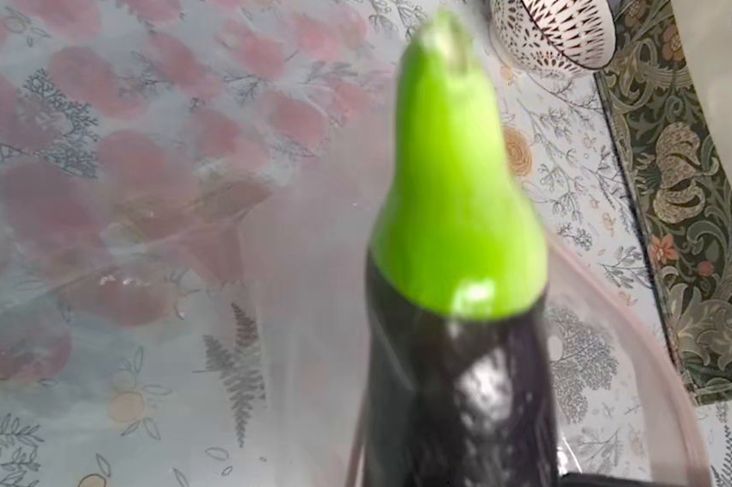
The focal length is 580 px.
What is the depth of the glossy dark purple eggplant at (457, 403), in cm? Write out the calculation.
True span ≈ 2.4 cm
Edges: (365, 401), (555, 407)
Span in pixels = √((555 - 365)² + (407 - 401)²) = 190 px
Distance from the camera = focal length × true span / span in pixels = 580 × 2.4 / 190 = 7.3 cm
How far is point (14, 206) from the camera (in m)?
0.230
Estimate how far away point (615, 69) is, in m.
0.533
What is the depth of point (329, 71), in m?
0.347
